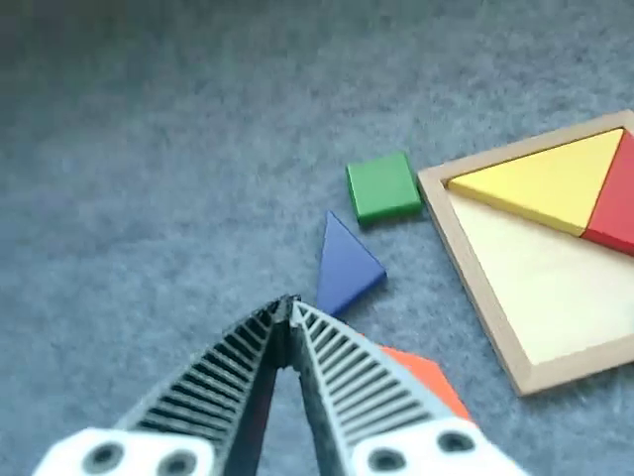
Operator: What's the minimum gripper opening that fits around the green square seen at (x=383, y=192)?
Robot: 1.4 inches.
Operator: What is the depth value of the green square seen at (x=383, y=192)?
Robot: 9.5 inches.
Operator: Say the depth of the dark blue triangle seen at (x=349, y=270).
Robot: 8.9 inches.
